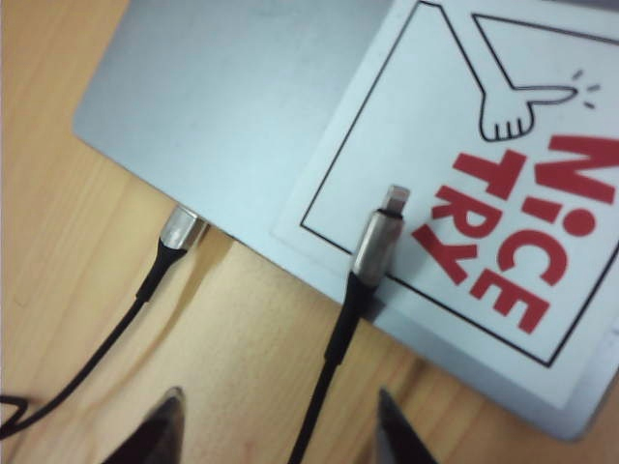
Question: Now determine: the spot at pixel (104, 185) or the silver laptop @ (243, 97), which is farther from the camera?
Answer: The spot at pixel (104, 185)

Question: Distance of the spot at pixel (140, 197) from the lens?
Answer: 206 mm

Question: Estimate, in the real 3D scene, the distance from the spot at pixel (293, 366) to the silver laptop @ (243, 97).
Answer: 97 mm

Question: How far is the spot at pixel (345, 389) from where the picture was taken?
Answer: 140 mm

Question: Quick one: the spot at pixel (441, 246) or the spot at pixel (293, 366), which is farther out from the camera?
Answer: The spot at pixel (293, 366)

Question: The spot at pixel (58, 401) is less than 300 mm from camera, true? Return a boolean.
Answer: True

